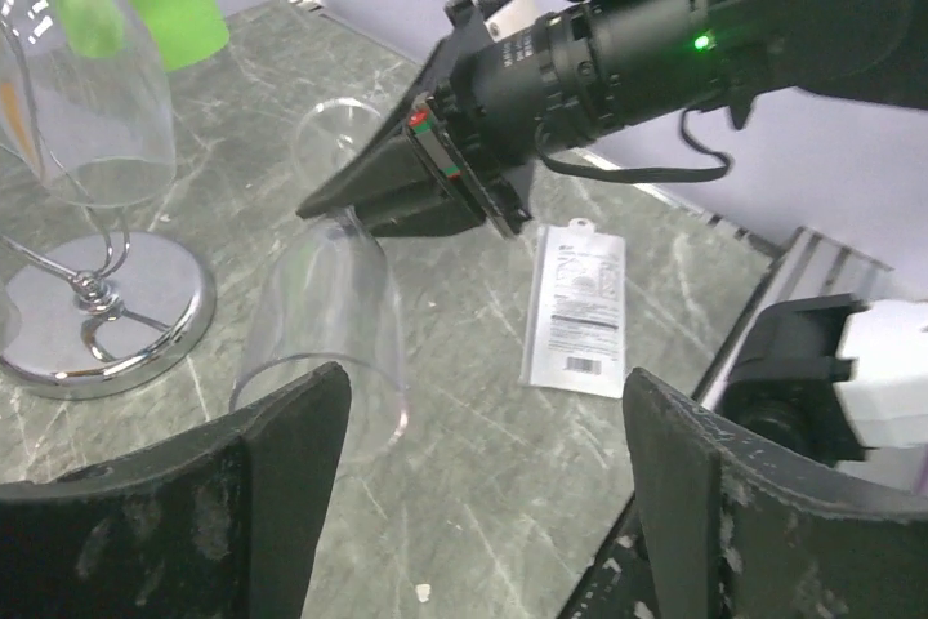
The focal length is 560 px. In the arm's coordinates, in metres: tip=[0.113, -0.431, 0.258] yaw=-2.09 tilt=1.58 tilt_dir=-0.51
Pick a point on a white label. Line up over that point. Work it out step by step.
White label: pixel (575, 351)
Spot straight below the gripper: (444, 594)
Gap right in the image ≈ 0.087 m
Gap up in the image ≈ 0.176 m
Image right, in the arm's axes = (cos(yaw), sin(yaw)) = (cos(-2.09), sin(-2.09)) = (-0.496, -0.868)
Image up, in the arm's axes = (-sin(yaw), cos(yaw)) = (0.868, -0.496)
Move = gap right * image right + gap up * image up = 0.087 * (-0.496, -0.868) + 0.176 * (0.868, -0.496) = (0.110, -0.163) m
Target = tip + move = (0.113, -0.431) + (0.110, -0.163) = (0.223, -0.594) m
Length of the move = sqrt(0.110^2 + (-0.163)^2) = 0.197 m
Already lined up (within 0.02 m)? 0.197 >= 0.02, so no
